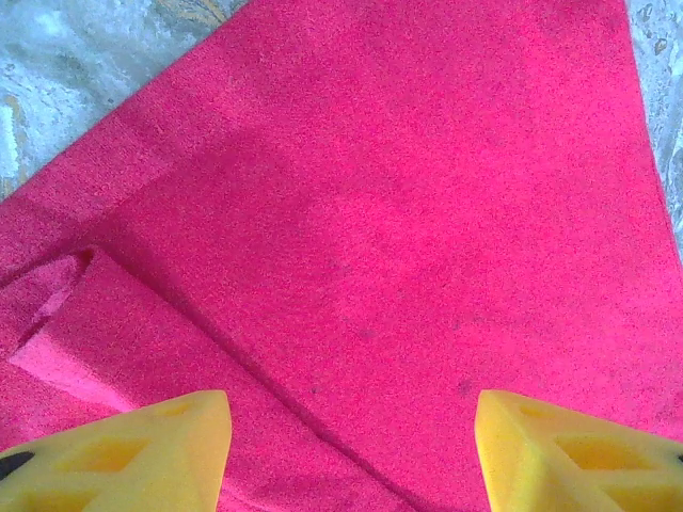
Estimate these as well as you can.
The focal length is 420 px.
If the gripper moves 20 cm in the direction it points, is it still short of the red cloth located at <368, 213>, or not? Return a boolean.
False
